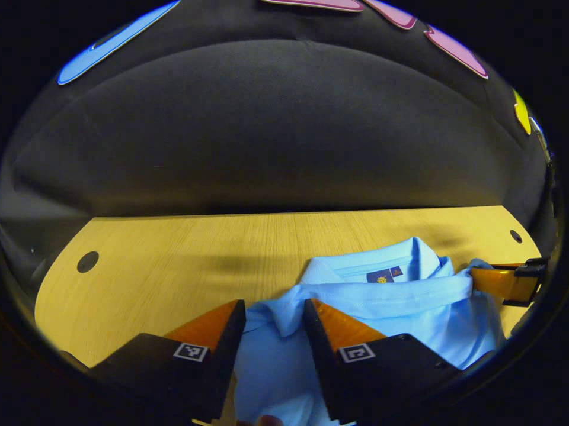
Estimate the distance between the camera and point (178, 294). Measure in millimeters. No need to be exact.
155
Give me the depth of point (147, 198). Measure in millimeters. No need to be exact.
218
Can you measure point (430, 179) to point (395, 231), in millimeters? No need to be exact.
109
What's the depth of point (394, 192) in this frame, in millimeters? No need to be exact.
242
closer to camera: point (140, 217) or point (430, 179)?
point (430, 179)
